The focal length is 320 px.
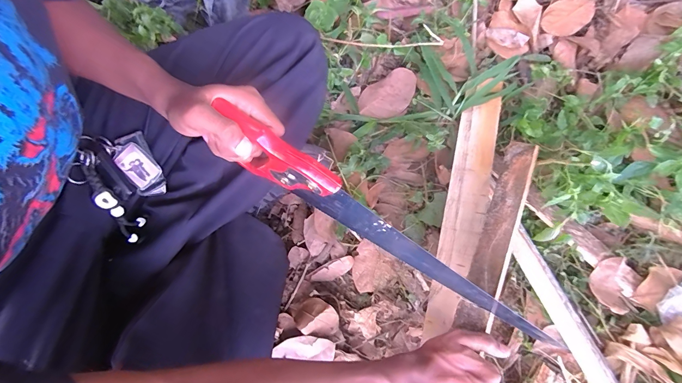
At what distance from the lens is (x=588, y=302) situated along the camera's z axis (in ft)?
1.584

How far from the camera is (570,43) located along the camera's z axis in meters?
0.582

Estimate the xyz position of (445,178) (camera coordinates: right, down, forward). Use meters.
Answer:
(0.172, -0.021, 0.535)

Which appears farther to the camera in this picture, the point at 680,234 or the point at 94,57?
the point at 680,234

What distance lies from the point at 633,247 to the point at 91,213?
74.3 cm

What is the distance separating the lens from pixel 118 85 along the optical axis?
0.341 meters

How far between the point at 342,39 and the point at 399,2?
0.155 meters

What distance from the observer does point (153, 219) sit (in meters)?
0.436

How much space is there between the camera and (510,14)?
603mm

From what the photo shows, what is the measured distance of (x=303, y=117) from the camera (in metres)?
0.451

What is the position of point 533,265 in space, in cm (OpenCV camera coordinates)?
(29.1, 11.2, 49.0)

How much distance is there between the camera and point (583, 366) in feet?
1.486

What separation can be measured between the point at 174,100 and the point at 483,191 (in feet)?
1.400

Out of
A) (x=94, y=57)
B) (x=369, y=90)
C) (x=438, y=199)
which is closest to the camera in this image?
(x=94, y=57)

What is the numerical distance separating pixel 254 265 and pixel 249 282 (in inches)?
1.00

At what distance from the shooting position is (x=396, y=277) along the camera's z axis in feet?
1.646

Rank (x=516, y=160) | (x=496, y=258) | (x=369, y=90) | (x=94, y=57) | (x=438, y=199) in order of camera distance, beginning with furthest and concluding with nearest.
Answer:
(x=369, y=90) > (x=438, y=199) > (x=516, y=160) > (x=496, y=258) > (x=94, y=57)

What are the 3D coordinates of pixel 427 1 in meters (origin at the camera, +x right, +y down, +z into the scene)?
(0.163, -0.358, 0.612)

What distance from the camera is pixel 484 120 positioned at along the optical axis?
55.0 centimetres

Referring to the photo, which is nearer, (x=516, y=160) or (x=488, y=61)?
(x=516, y=160)

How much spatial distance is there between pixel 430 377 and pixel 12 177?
0.404 meters

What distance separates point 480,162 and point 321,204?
0.291m

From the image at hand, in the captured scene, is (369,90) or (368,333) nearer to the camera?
(368,333)
